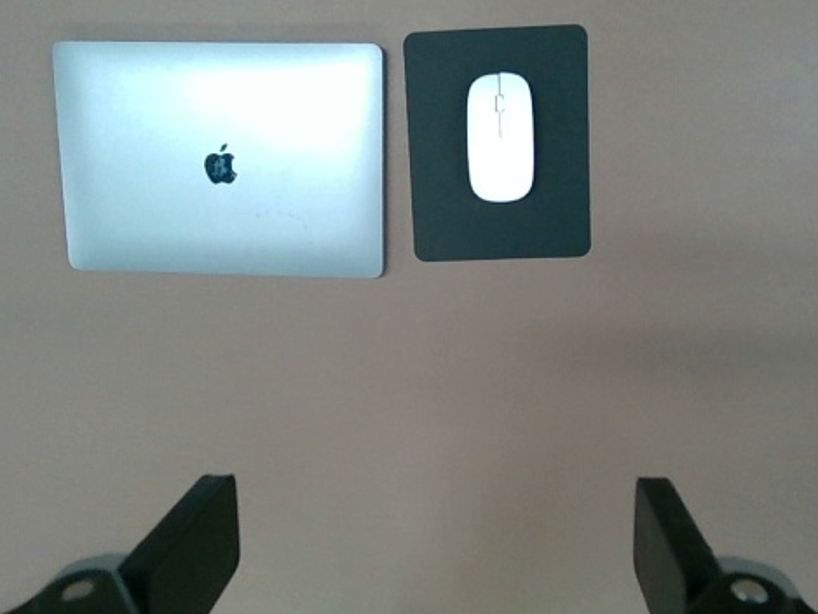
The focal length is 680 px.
Q1. What is the maximum extent of the mouse (cm)? A rough figure will do. Reply in plain English.
A1. I make the mouse about 11cm.

Q2. Teleop here, how wide is the mouse so I can set the jaws (cm)? A rough figure will do. Reply in plain English.
A2. My estimate is 6cm.

